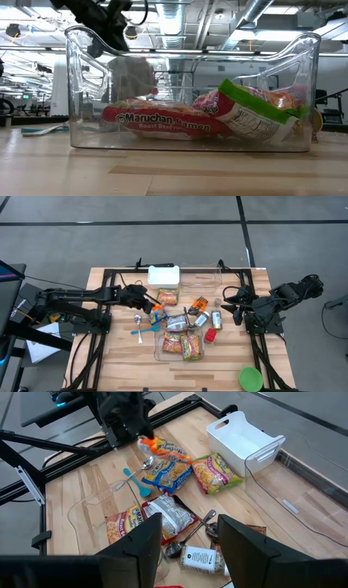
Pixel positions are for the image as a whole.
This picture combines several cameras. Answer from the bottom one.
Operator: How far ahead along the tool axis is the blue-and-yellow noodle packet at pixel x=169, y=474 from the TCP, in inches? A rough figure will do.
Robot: 16 inches
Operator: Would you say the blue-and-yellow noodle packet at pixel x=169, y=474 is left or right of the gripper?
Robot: left
